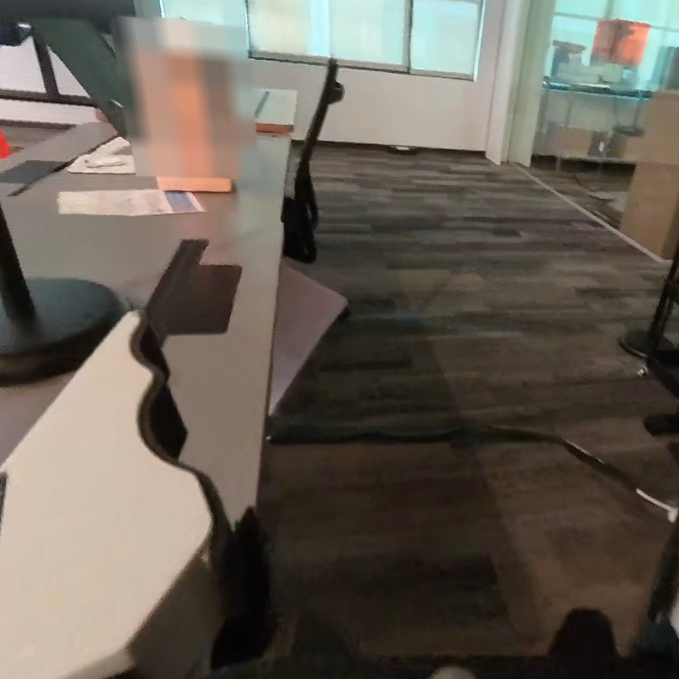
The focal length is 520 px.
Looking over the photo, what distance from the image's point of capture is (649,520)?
127.7cm

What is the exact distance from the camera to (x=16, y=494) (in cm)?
8.6

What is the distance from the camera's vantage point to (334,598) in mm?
1171

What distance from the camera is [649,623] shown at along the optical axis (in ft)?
3.400

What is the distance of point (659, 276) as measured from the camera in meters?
2.767

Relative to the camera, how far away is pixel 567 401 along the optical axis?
1.751 meters

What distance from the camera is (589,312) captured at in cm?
236.4

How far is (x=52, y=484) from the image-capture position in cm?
8.7

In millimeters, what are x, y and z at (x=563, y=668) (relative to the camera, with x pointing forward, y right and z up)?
(49, 23, -33)

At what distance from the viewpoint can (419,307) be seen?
7.863 ft
